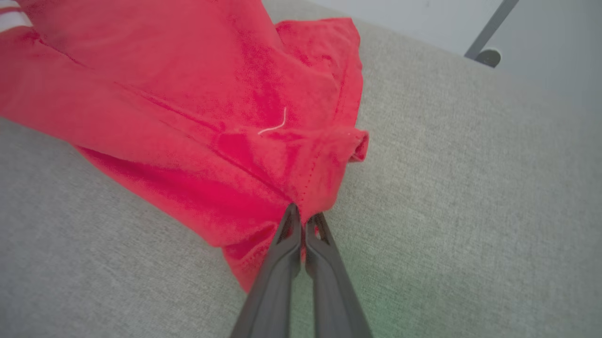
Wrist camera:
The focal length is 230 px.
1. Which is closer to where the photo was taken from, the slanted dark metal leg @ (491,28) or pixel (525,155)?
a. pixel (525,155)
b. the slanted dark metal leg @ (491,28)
a.
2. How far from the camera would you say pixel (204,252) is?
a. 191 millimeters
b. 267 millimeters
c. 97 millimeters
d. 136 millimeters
d.
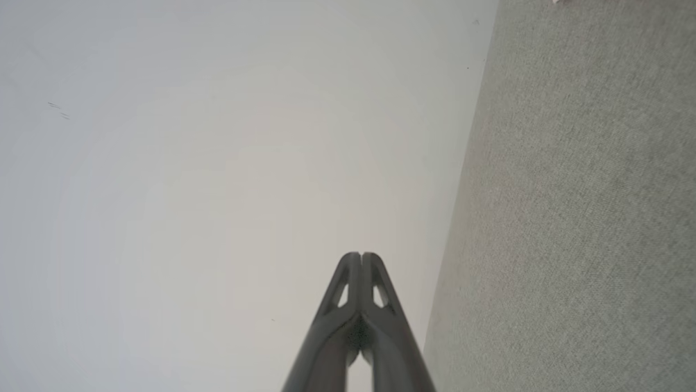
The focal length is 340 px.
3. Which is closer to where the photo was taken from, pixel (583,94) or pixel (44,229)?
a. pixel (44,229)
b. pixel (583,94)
b.
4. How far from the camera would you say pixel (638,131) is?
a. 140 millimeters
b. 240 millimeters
a.
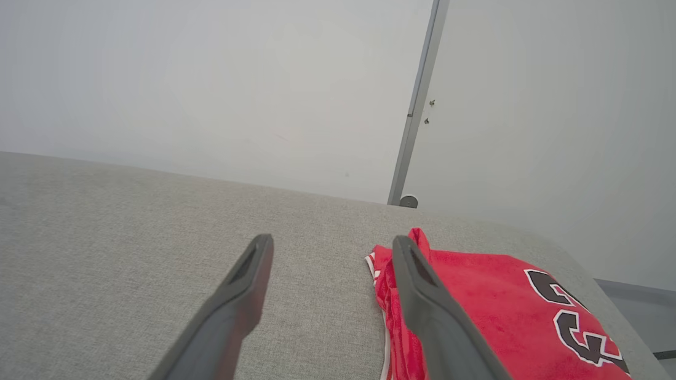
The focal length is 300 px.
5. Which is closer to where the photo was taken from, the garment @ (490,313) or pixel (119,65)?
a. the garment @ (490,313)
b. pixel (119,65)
a.
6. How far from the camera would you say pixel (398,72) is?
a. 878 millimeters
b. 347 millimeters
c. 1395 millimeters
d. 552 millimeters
d.
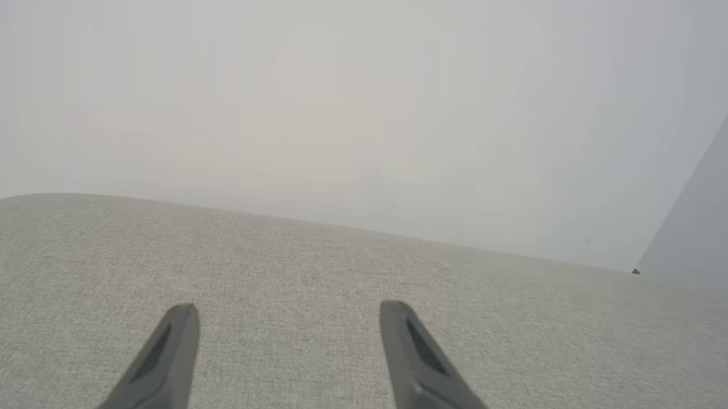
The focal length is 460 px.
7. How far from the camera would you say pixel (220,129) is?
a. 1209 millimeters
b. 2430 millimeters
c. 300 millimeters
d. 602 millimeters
d.
